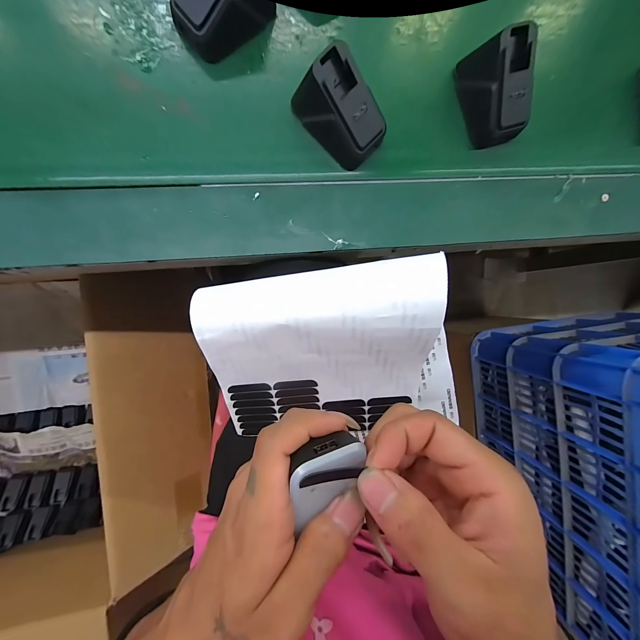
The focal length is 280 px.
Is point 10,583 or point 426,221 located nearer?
point 426,221

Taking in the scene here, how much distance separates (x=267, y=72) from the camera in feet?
0.704

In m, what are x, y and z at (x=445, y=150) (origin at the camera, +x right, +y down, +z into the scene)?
(0.109, -0.146, 0.246)

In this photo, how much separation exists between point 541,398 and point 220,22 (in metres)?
0.607

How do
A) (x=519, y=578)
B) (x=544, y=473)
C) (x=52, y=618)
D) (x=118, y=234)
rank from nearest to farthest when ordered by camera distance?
(x=519, y=578)
(x=118, y=234)
(x=544, y=473)
(x=52, y=618)

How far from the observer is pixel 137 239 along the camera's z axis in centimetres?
20.0

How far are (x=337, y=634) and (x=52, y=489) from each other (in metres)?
0.684

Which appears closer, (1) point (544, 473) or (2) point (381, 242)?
(2) point (381, 242)

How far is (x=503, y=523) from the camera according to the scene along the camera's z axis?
0.122m

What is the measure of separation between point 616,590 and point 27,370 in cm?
106.3

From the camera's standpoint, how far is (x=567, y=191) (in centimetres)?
24.9

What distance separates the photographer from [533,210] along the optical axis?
24.3cm

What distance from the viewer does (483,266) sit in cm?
101.3

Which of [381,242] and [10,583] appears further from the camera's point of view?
[10,583]

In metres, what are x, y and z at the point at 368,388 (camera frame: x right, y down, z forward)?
(0.041, 0.058, 0.243)

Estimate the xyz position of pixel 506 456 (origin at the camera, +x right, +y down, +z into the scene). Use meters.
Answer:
(0.361, 0.265, 0.558)

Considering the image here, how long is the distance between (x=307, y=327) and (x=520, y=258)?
105.7 centimetres

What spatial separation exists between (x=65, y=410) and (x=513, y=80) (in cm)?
91.0

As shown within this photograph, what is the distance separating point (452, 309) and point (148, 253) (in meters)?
1.021

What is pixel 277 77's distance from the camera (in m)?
0.217

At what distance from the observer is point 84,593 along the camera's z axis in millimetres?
556

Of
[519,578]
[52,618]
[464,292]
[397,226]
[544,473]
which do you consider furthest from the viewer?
[464,292]

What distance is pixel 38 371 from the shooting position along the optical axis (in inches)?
23.24
